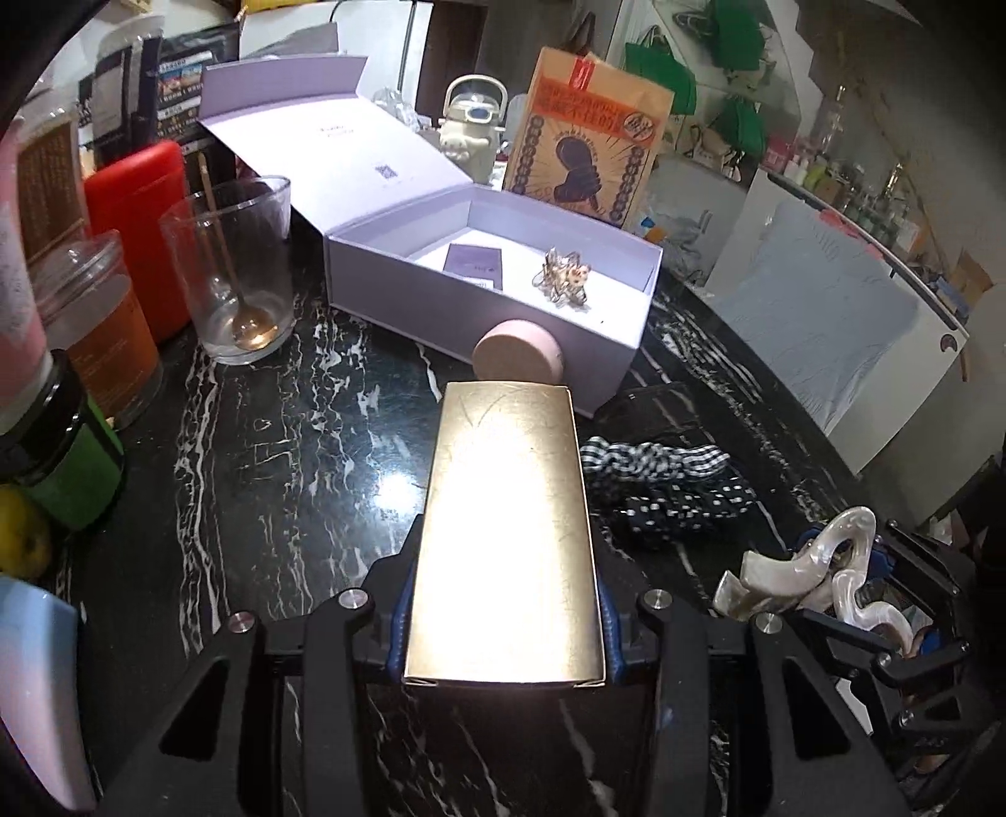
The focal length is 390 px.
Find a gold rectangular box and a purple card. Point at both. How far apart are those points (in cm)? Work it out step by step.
Gold rectangular box: pixel (504, 599), depth ~ 8.1 cm
Purple card: pixel (480, 265), depth ~ 30.7 cm
Offset across the image ~ 17.6 cm
Depth offset = 30.7 - 8.1 = 22.6 cm
Total distance = sqrt(offset across the image**2 + depth offset**2) = sqrt(17.6**2 + 22.6**2) = 28.6 cm
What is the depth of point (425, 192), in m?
0.311
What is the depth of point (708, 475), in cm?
18.8
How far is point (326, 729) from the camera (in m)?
0.042
